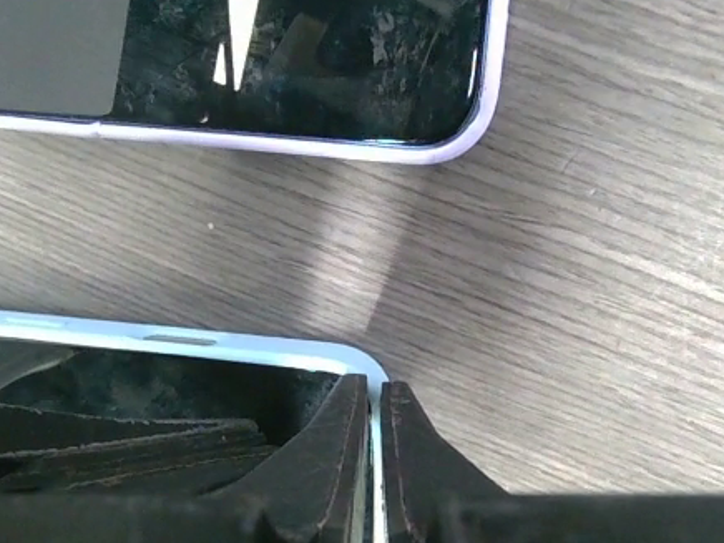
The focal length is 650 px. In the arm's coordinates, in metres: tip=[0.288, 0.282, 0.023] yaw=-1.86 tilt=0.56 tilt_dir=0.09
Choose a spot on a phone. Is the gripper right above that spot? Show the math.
Phone: pixel (327, 39)
Where the gripper would land: (378, 387)
Gap right in the picture ≈ -0.008 m
Gap up in the picture ≈ 0.076 m
Picture right, in the arm's axes = (cos(yaw), sin(yaw)) = (cos(-1.86), sin(-1.86)) = (-0.285, -0.958)
Picture up, in the arm's axes = (-sin(yaw), cos(yaw)) = (0.958, -0.285)
Move = gap right * picture right + gap up * picture up = -0.008 * (-0.285, -0.958) + 0.076 * (0.958, -0.285) = (0.075, -0.014) m
Target = tip + move = (0.288, 0.282) + (0.075, -0.014) = (0.363, 0.268) m
Distance to move = sqrt(0.075^2 + (-0.014)^2) = 0.076 m
Lined up (within 0.02 m)? 0.076 >= 0.02, so no
